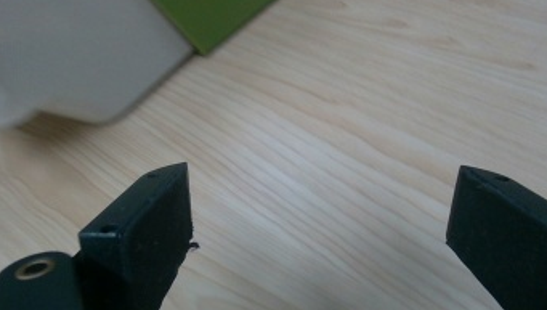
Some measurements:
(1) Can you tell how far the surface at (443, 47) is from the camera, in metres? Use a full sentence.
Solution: Relative to the camera, the surface at (443, 47) sits at a depth of 0.233 metres.
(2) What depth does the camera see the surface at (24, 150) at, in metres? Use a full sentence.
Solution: Seen from the camera, the surface at (24, 150) lies at a depth of 0.202 metres.
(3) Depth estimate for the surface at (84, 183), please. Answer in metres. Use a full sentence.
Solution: The distance between the camera and the surface at (84, 183) comes out to 0.185 metres.
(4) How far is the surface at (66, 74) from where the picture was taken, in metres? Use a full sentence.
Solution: The surface at (66, 74) has a depth from the camera of 0.173 metres.
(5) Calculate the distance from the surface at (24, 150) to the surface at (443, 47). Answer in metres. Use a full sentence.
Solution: The distance separating the surface at (24, 150) and the surface at (443, 47) is roughly 0.267 metres.
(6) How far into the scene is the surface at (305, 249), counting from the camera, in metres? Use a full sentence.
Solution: Looking through the camera, the surface at (305, 249) is about 0.155 metres away.
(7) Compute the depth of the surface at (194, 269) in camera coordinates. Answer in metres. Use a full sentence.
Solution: The range from the camera to the surface at (194, 269) is 0.153 metres.
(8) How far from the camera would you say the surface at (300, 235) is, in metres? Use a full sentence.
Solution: The surface at (300, 235) appears at a camera distance of 0.159 metres.
